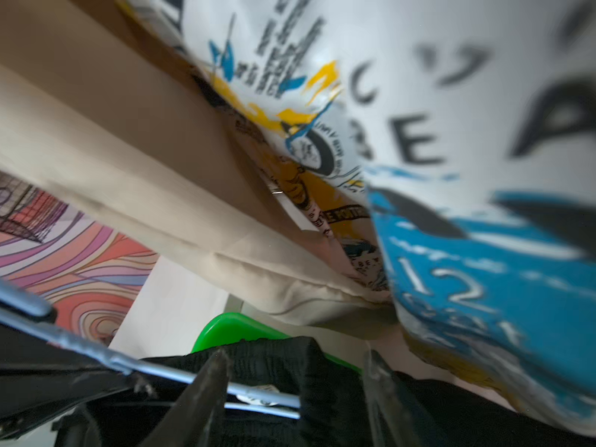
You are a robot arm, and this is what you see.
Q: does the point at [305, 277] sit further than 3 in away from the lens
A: Yes.
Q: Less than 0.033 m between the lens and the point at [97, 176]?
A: No.
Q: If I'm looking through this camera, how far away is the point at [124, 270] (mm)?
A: 680 mm.
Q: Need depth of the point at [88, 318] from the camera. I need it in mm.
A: 628 mm.
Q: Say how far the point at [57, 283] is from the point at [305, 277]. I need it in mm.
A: 716 mm.
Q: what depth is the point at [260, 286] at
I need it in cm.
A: 13.8 cm.
